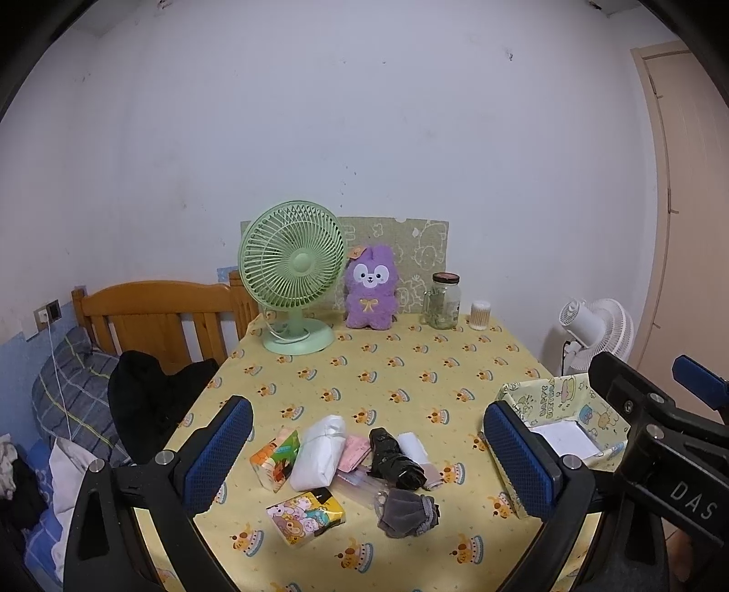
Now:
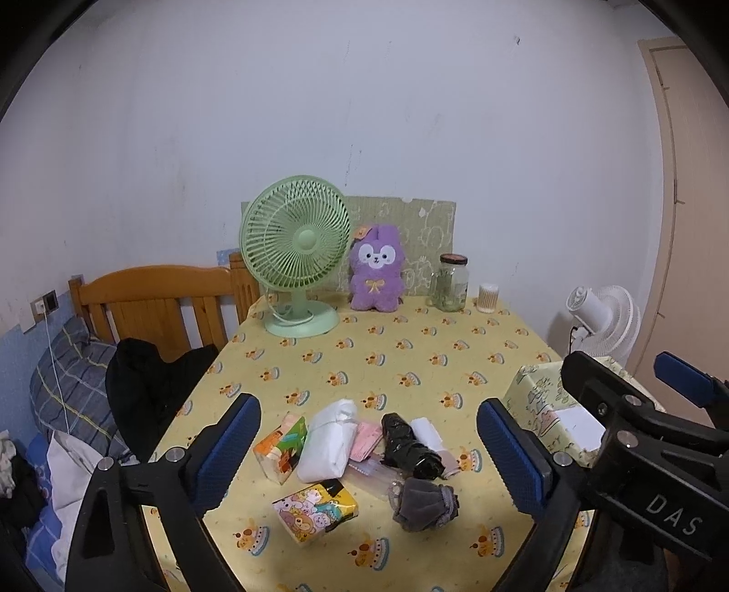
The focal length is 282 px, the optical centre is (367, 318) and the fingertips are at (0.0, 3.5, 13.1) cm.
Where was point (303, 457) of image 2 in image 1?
[296, 467]
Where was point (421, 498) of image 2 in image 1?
[403, 507]
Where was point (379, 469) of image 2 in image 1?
[366, 480]
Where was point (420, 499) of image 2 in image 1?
[402, 508]
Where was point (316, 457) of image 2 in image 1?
[307, 467]
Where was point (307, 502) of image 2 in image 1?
[298, 509]
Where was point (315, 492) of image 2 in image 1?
[306, 499]
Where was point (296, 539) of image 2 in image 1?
[287, 542]
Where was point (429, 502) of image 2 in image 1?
[410, 510]
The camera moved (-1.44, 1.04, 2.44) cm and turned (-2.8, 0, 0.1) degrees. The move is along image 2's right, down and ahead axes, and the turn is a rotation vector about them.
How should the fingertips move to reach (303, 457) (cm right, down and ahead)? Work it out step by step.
Match in image 1: (296, 467)
Lens distortion: too large to triangulate
Depth ≈ 27.0 cm
Right of the camera ≈ -6.8 cm
Down from the camera ≈ 14.9 cm
Offset = (right, down, depth) - fingertips = (-6.8, 14.9, 27.0) - (0.0, 3.5, 13.1) = (-6.8, 11.4, 13.9) cm
Between the fingers? no
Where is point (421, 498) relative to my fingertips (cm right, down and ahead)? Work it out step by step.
Match in image 1: (403, 507)
Lens distortion: too large to triangulate
Depth ≈ 22.1 cm
Right of the camera ≈ 5.0 cm
Down from the camera ≈ 16.8 cm
Offset = (right, down, depth) - fingertips = (5.0, 16.8, 22.1) - (0.0, 3.5, 13.1) = (5.0, 13.3, 9.0) cm
Between the fingers? no
